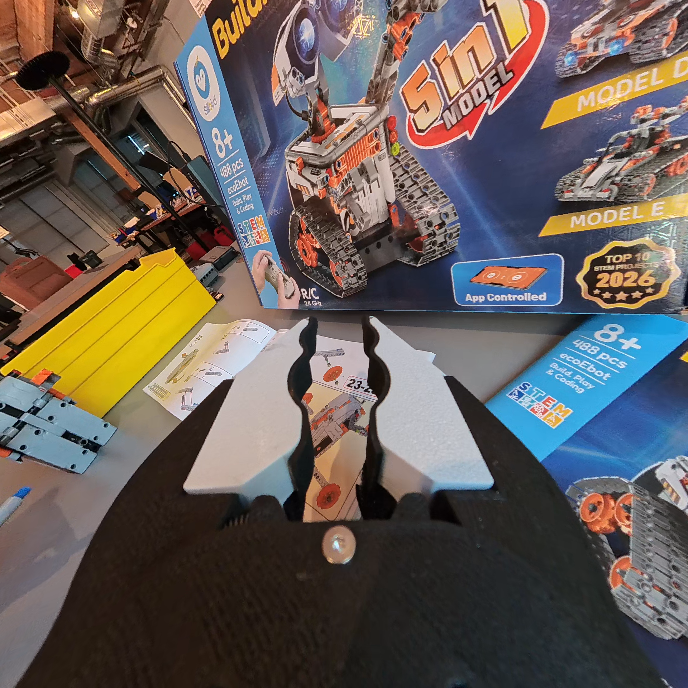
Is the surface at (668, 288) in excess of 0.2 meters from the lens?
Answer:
No.
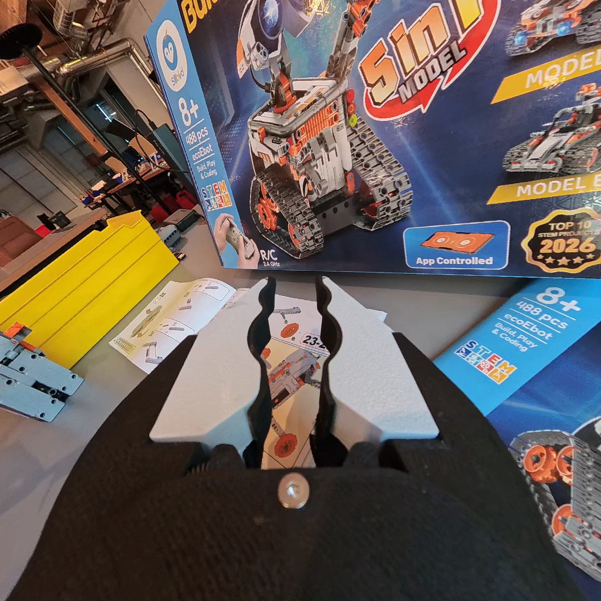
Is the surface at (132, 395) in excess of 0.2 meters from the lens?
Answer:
No.
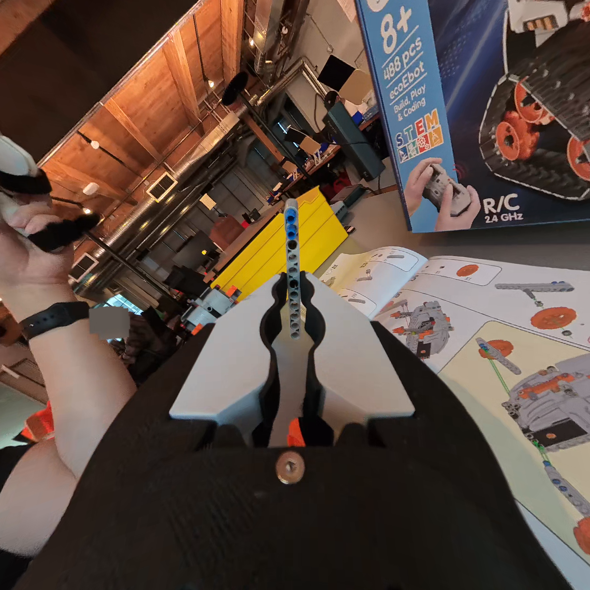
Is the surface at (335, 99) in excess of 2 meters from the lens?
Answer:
Yes.
